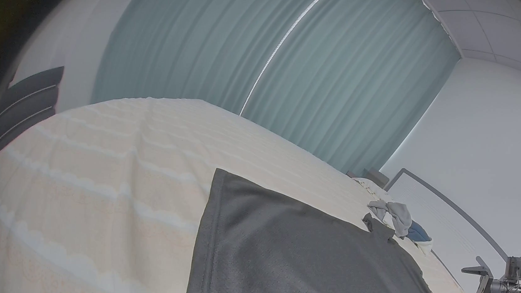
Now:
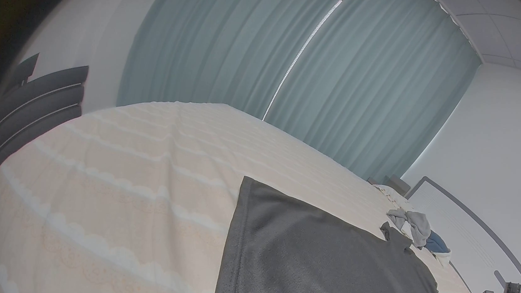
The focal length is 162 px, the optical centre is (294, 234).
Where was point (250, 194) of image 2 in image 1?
[223, 188]
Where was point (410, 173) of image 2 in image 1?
[388, 166]
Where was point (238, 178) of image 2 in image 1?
[211, 171]
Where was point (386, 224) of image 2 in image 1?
[368, 215]
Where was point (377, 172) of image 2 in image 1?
[356, 165]
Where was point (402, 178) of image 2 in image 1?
[380, 170]
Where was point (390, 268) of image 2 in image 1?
[376, 259]
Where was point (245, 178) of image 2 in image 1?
[218, 170]
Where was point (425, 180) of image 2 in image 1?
[404, 172]
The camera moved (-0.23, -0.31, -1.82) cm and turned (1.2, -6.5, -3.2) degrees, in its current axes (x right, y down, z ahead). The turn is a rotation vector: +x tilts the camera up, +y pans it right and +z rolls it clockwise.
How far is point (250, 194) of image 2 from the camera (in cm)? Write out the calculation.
In image 1: (223, 188)
Lens distortion: too large to triangulate
Estimated depth ≈ 21.7 cm
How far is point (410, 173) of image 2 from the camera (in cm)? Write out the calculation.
In image 1: (388, 166)
Lens distortion: too large to triangulate
Estimated depth ≈ 166.7 cm
